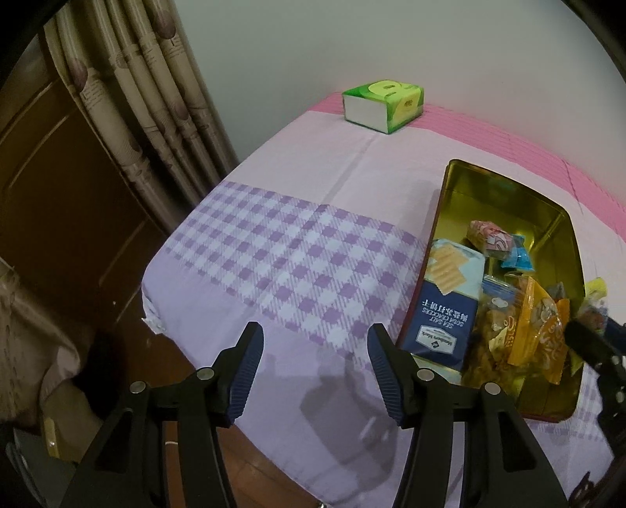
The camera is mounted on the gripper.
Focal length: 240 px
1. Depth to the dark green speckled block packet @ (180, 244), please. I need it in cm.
I can't tell, because I don't see any dark green speckled block packet.
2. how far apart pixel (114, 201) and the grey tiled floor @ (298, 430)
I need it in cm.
No grey tiled floor in view, so I can't say.
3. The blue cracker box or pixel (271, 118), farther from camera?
pixel (271, 118)
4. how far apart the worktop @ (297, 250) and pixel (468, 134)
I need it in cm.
37.2 centimetres
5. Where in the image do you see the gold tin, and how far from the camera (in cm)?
(505, 195), 20.3 centimetres
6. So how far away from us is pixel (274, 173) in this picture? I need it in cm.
30.8 centimetres
